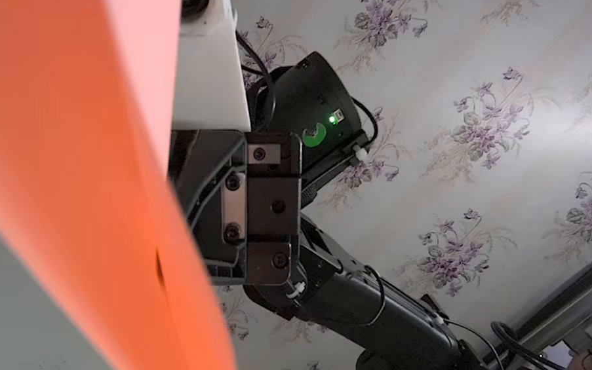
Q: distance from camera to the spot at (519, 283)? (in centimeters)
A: Around 79.1 cm.
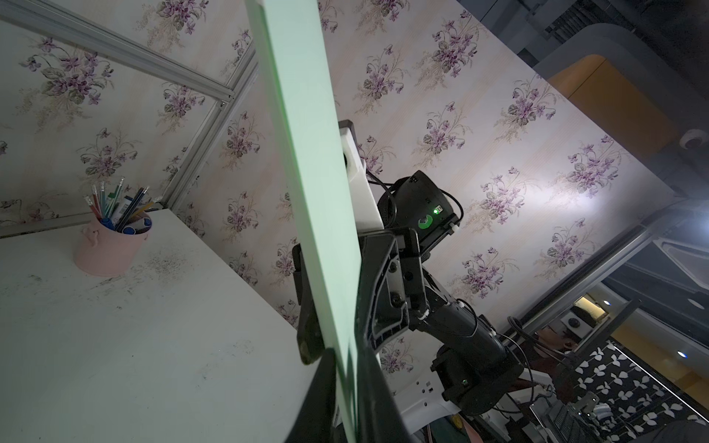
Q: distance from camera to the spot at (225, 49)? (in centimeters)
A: Around 63.5 cm.
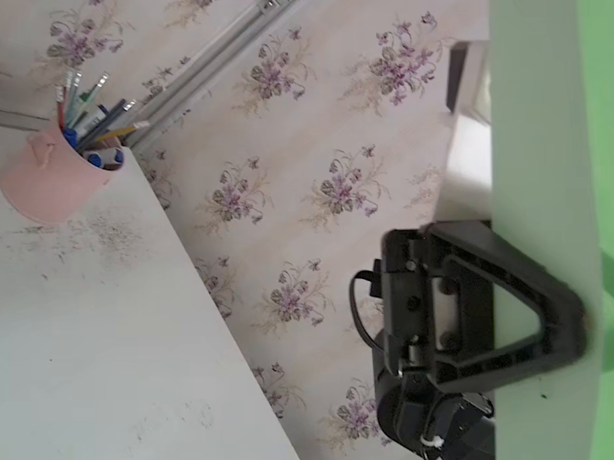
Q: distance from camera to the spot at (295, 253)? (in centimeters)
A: Around 83.3 cm.
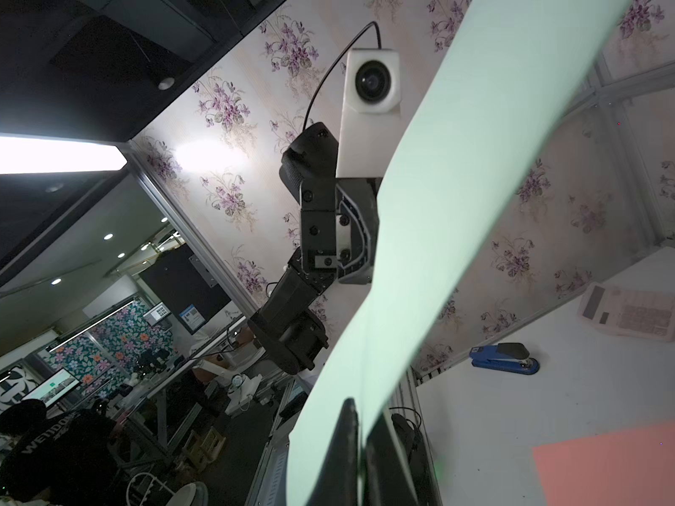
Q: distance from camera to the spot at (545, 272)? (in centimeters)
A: Around 76.4 cm.
